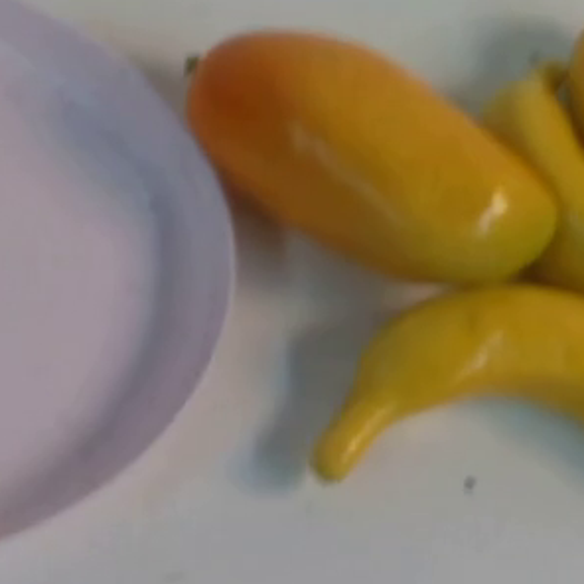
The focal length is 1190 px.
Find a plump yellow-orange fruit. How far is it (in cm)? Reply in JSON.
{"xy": [320, 129], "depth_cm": 34.5}
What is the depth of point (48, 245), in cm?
34.4
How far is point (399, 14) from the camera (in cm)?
45.1
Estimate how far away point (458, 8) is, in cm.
46.5
